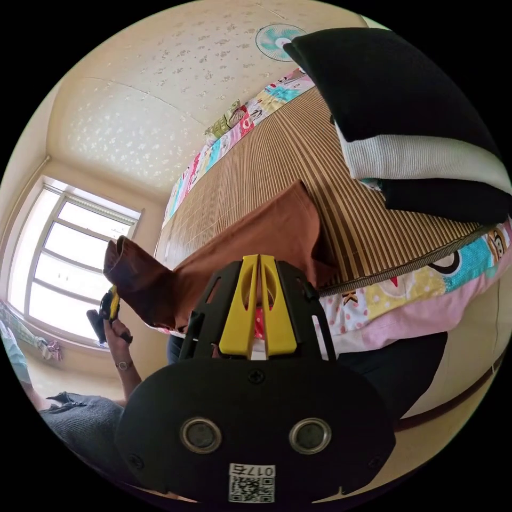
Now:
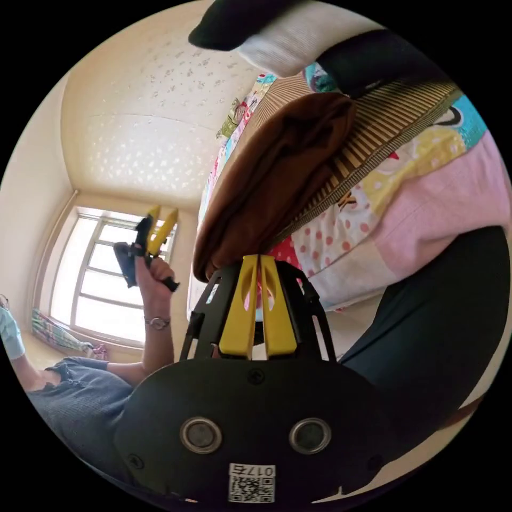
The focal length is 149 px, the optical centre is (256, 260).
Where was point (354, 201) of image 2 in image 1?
[356, 301]
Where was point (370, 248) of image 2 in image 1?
[357, 334]
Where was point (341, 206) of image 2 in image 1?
[345, 298]
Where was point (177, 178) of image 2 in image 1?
[151, 165]
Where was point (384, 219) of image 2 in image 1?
[372, 322]
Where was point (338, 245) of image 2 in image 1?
[337, 328]
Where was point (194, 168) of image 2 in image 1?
[172, 159]
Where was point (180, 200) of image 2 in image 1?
[148, 189]
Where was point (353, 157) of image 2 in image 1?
[366, 264]
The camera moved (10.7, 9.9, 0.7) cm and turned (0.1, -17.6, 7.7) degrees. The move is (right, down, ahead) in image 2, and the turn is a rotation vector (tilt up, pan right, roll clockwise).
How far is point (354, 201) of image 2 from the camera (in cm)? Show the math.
Same point in image 1: (356, 301)
Lens distortion: too large to triangulate
Depth ~ 12.8 cm
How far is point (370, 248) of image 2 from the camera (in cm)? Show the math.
Same point in image 1: (357, 334)
Lens distortion: too large to triangulate
Depth ~ 11.6 cm
